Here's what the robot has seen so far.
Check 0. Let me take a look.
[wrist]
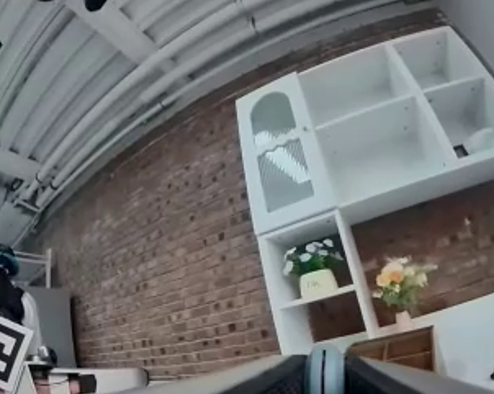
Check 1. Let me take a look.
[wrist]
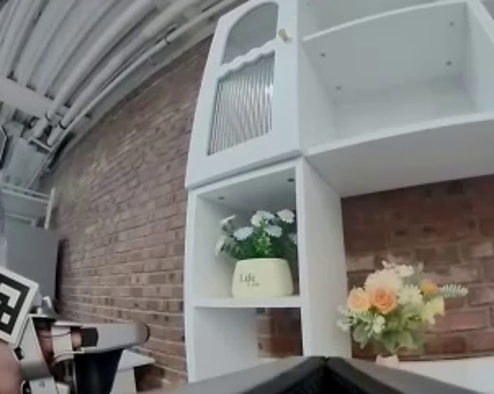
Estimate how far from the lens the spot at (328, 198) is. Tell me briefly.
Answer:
Maybe 51 centimetres.
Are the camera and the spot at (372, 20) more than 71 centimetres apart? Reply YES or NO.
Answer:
NO
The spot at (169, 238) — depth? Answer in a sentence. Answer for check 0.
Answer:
I'd say 156 centimetres.
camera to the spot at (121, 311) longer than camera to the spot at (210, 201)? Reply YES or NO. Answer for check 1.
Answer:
YES
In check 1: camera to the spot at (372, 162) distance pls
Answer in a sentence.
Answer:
The camera is 43 centimetres from the spot at (372, 162).
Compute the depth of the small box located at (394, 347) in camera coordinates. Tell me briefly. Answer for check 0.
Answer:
Somewhere near 37 centimetres.
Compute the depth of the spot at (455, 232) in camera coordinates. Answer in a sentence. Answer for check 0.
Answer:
I'd say 74 centimetres.
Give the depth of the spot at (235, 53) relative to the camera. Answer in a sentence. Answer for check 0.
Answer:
I'd estimate 161 centimetres.
